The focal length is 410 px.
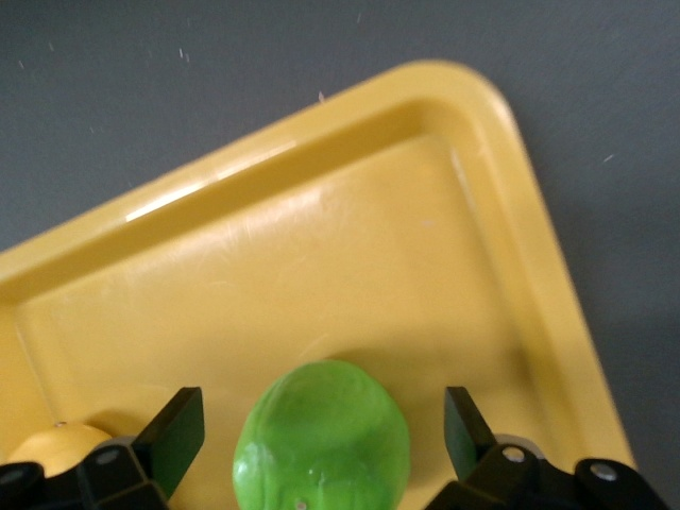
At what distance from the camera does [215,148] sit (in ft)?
0.72

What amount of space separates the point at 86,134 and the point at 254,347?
0.16 m

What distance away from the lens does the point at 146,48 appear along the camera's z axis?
0.22 m

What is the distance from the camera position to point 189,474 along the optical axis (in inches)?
9.61

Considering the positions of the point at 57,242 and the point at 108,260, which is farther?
the point at 108,260

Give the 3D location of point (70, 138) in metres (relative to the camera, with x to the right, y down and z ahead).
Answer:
(-0.159, -0.069, 0.238)

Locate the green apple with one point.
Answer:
[322,436]

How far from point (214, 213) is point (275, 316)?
0.06m

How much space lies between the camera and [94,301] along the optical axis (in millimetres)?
245

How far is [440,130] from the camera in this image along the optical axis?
0.19 m

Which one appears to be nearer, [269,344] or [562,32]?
[562,32]

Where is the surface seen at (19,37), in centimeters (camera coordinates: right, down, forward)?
(-18.8, -12.8, 23.8)

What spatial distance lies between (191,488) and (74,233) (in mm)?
162

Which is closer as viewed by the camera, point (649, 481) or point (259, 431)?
point (259, 431)

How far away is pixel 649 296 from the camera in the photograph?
0.18 metres

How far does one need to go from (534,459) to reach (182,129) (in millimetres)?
218

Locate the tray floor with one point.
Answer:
(319, 244)

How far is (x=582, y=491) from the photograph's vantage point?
94 mm

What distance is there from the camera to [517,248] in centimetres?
16.9
